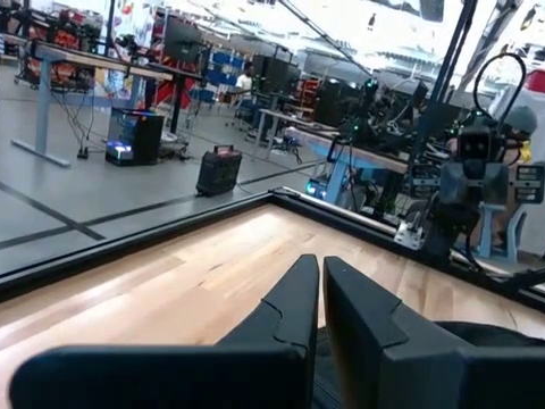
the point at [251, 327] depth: 0.06 metres
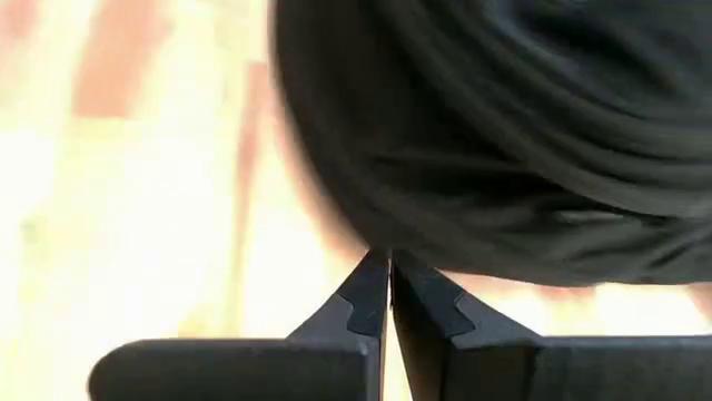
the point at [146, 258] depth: 0.17 metres
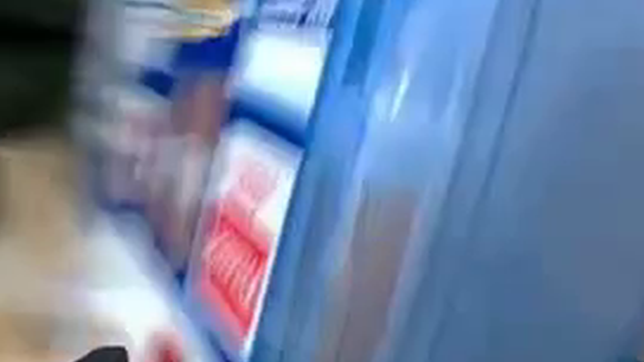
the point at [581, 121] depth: 0.08 metres
